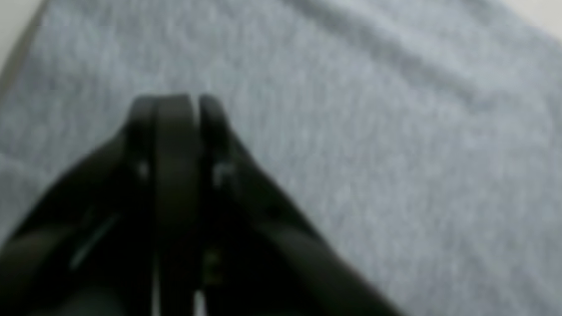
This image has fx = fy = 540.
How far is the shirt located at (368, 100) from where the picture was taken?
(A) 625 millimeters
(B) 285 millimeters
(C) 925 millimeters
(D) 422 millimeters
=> (B) 285 millimeters
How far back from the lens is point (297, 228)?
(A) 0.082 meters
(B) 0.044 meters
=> (A) 0.082 meters
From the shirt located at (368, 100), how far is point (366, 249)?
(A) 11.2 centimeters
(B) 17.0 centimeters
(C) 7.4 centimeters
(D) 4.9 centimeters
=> (C) 7.4 centimeters
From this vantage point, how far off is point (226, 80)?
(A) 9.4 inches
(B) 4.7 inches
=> (A) 9.4 inches
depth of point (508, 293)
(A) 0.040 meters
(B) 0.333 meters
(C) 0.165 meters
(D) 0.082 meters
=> (B) 0.333 meters
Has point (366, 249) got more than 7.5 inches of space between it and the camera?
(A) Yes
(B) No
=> (A) Yes
